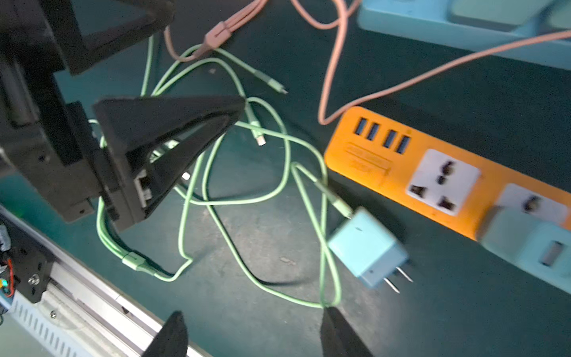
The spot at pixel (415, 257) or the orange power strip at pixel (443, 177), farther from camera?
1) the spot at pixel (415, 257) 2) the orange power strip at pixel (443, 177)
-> 1) the spot at pixel (415, 257)
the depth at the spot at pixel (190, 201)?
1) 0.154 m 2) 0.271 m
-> 2) 0.271 m
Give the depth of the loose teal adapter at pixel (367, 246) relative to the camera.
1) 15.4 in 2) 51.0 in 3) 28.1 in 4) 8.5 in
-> 4) 8.5 in
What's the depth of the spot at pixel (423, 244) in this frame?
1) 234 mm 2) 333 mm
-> 1) 234 mm
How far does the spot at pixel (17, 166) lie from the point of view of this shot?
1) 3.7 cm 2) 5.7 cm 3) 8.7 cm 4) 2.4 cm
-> 3) 8.7 cm
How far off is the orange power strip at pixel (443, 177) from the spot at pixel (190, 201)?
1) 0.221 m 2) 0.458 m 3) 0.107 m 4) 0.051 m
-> 1) 0.221 m
